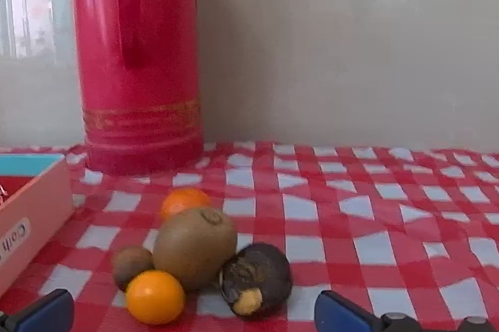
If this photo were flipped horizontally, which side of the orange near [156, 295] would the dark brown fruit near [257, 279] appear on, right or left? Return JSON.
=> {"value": "left"}
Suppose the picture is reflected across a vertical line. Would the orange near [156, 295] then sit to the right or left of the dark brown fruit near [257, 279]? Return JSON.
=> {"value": "right"}
